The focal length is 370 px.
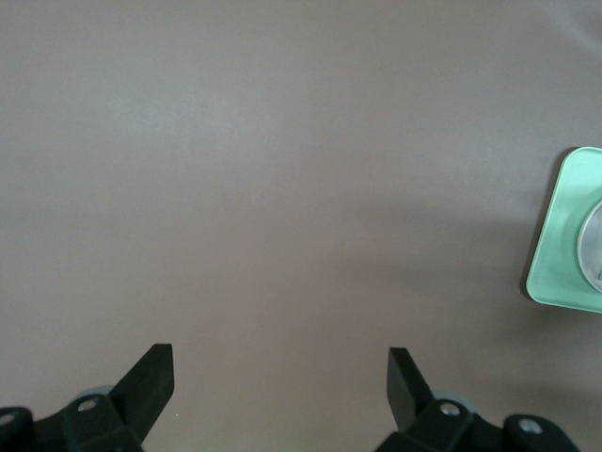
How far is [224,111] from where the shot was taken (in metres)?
0.58

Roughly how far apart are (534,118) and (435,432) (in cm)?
62.6

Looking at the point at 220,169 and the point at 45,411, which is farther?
the point at 45,411

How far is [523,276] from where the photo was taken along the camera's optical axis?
62.1 cm

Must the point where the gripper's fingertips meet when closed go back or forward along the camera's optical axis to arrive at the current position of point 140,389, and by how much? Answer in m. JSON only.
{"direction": "back", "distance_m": 0.041}

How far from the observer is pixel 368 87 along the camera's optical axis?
1.864 ft

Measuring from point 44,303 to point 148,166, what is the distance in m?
0.31

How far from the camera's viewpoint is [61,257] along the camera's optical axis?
623 mm

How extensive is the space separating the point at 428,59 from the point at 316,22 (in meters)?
0.18

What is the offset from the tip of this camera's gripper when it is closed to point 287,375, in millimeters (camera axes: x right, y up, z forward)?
(-20, -200, 494)

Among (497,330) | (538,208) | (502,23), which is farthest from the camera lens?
(497,330)

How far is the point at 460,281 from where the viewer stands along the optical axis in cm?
62.3

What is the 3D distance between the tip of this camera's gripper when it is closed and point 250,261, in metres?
0.46

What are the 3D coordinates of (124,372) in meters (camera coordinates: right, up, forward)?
(-0.328, -0.260, 0.661)

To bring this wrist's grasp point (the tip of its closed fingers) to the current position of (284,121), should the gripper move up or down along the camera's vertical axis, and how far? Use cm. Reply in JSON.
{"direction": "up", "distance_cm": 23.5}

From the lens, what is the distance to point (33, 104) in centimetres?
57.7

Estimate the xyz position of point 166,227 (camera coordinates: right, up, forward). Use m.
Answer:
(-0.230, 0.004, 0.611)

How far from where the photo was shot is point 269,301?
0.63 m

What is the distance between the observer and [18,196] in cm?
60.4

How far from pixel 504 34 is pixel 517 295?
42.3cm

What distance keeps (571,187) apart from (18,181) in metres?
0.91

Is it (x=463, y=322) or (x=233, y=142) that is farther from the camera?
(x=463, y=322)

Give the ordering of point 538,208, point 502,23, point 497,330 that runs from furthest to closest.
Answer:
point 497,330, point 538,208, point 502,23

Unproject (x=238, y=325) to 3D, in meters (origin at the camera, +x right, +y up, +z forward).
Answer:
(-0.115, -0.168, 0.642)

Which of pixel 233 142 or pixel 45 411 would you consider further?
pixel 45 411

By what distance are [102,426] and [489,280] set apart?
25.38 inches

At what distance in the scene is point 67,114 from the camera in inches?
22.81
